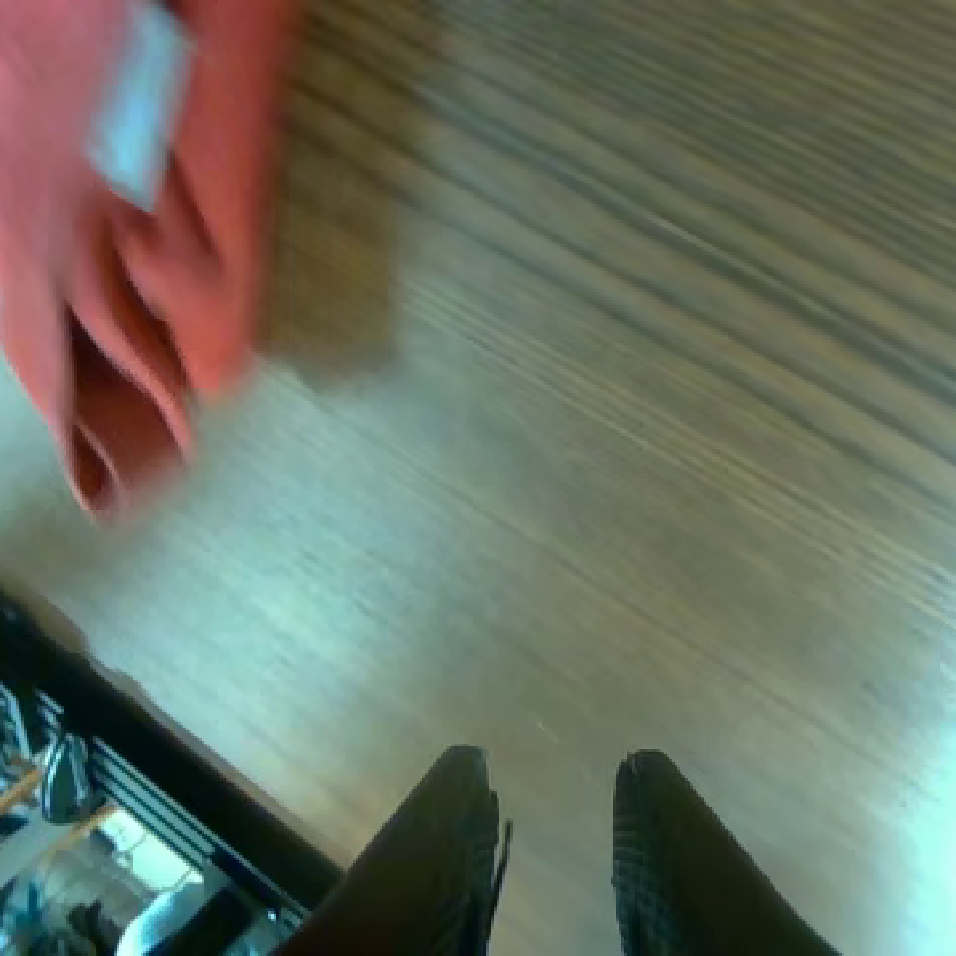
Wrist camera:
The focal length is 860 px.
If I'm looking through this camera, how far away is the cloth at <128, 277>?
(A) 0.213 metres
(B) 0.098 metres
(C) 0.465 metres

(A)

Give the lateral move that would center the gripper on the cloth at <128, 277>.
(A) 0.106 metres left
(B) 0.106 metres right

(A)

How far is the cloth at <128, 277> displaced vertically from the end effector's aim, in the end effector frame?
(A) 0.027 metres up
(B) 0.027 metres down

(A)

